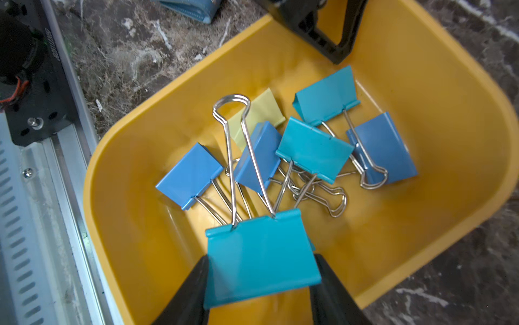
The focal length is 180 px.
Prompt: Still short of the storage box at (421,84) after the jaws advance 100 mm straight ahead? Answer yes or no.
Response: No.

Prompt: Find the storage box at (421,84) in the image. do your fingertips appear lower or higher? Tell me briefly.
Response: The fingertips are lower in the image.

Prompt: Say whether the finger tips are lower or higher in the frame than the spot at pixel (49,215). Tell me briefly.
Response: The finger tips are lower in the frame.

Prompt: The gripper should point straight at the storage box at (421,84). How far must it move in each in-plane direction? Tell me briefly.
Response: Slide 117 mm to the right and 77 mm up.

